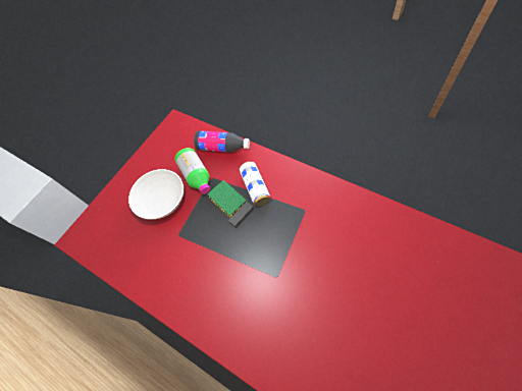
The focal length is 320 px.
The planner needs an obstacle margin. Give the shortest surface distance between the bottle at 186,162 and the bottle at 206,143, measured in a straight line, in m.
0.017

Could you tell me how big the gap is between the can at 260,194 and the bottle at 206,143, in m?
0.064

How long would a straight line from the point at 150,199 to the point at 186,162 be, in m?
0.167

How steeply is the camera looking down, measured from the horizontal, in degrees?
61

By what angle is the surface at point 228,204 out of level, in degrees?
1

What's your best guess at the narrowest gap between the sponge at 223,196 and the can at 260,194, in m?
0.016

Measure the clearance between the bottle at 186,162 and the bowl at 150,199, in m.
0.013

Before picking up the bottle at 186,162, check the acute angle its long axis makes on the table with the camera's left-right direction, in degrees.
59

